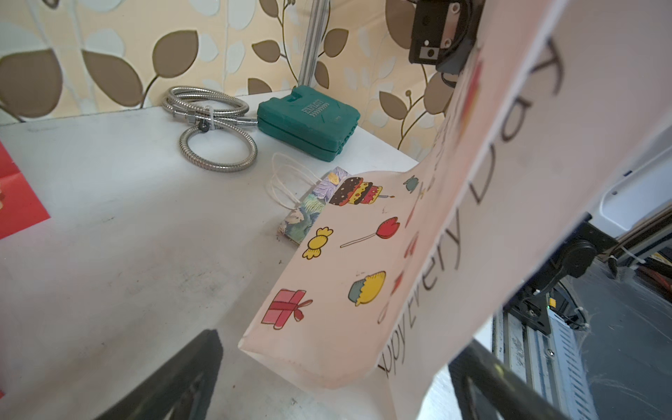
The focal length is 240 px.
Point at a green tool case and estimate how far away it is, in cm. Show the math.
Location: (306, 118)
Edges: (267, 101), (347, 138)
Apparent span = sqrt((347 - 267)^2 + (138 - 101)^2) = 88 px
True span ≈ 18.9 cm
Depth = focal length * true span / apparent span = 240 * 18.9 / 88 = 51.5 cm
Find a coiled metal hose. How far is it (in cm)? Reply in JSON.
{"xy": [225, 118], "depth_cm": 47.1}
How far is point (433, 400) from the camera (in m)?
0.25
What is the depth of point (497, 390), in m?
0.07
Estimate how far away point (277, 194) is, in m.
0.40
